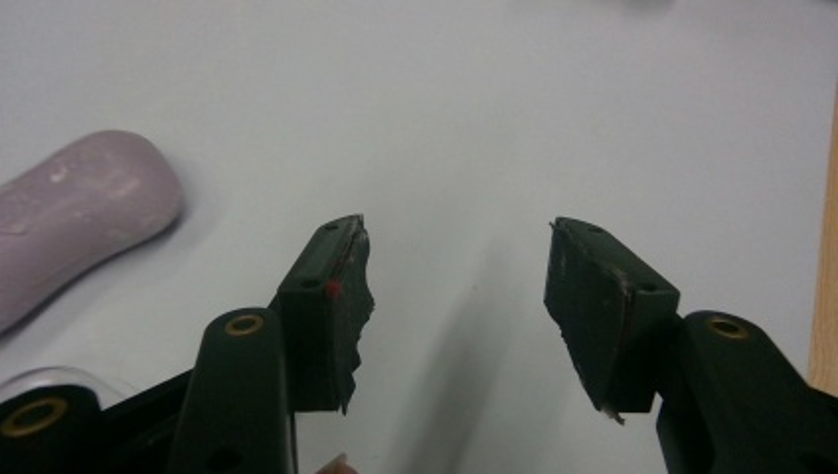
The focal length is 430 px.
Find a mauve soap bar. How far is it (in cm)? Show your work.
Position in the image: (76, 224)
Edges: (34, 169), (96, 265)
Apparent size = √((96 - 34)² + (265 - 169)²) = 114 px
Physical size ≈ 3.9 cm
Depth = focal length × physical size / apparent size = 430 × 3.9 / 114 = 14.7 cm
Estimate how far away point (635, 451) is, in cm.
13.0
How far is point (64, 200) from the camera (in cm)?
14.6
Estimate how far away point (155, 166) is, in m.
0.163
